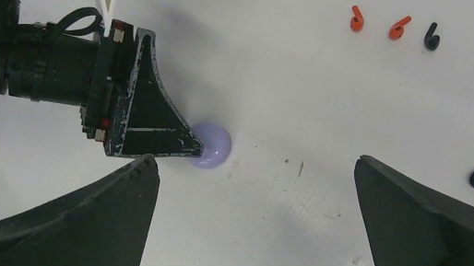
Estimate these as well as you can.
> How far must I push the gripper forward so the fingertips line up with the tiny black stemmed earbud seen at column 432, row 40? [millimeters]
Approx. 210 mm
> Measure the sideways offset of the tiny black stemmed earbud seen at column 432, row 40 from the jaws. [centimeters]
Right: 17.3 cm
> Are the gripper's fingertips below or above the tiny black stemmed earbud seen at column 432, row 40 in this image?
Below
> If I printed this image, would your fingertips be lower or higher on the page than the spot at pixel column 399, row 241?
Higher
